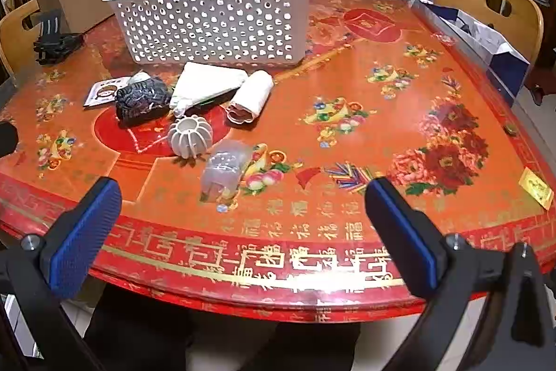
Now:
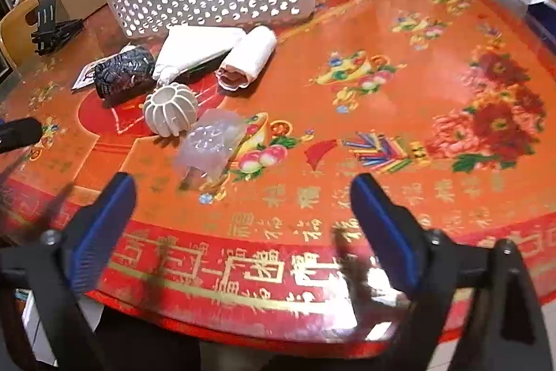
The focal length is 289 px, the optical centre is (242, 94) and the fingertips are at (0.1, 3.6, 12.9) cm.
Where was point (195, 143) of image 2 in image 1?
[216, 165]
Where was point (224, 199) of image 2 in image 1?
[237, 209]
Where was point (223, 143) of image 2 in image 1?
[238, 167]
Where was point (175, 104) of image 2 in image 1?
[198, 134]
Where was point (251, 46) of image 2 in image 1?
[253, 88]
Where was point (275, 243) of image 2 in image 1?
[277, 240]
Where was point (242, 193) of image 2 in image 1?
[250, 204]
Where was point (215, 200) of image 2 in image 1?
[230, 209]
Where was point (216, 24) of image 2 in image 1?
[220, 62]
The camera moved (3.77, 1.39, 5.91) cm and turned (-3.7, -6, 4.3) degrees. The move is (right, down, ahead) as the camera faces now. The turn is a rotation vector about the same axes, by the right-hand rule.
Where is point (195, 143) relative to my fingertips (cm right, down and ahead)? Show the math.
Same point in image 1: (216, 165)
Lens distortion: small
Without the rotation = (216, 165) rotated by (3.7, 6, -4.3) degrees = (251, 146)
Shift in x = 251 - 195 = 56 px
Pixels from centre = 251 - 242 = 9 px
Depth = (focal length * move right - pixels from centre * move ahead) / shift = (289 * 3.77 - 9 * 5.91) / 56 = (1089.53 - 53.19) / 56 = 1036.34 / 56 = 18.5 cm
Right of the camera = (x - centre x) * depth / focal length = (195 - 242) * 18.5 / 289 = -3.0 cm
Down from the camera = (y - centre y) * depth / focal length = (143 - 94) * 18.5 / 289 = 3.1 cm
Offset = (right, down, depth) - fingertips = (-3.0, 3.1, 18.5) - (0.1, 3.6, 12.9) = (-3.1, -0.5, 5.6) cm
Between the fingers? no
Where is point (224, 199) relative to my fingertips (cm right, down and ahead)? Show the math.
Same point in image 1: (237, 209)
Lens distortion: small
Without the rotation = (237, 209) rotated by (3.7, 6, -4.3) degrees = (275, 187)
Shift in x = 275 - 224 = 51 px
Pixels from centre = 275 - 242 = 33 px
Depth = (focal length * move right - pixels from centre * move ahead) / shift = (289 * 3.77 - 33 * 5.91) / 51 = (1089.53 - 195.03) / 51 = 894.5 / 51 = 17.5 cm
Right of the camera ~ -1.2 cm
Down from the camera ~ 6.7 cm
Offset = (right, down, depth) - fingertips = (-1.2, 6.7, 17.5) - (0.1, 3.6, 12.9) = (-1.3, 3.1, 4.6) cm
Between the fingers? no
